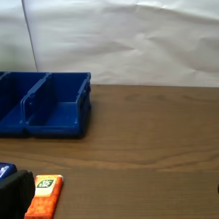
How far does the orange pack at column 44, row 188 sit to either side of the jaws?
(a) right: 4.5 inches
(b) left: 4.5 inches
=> (b) left: 4.5 inches
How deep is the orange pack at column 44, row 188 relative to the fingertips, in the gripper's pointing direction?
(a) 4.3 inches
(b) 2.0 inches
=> (a) 4.3 inches
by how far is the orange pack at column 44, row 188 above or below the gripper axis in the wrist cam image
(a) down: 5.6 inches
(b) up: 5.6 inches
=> (a) down: 5.6 inches
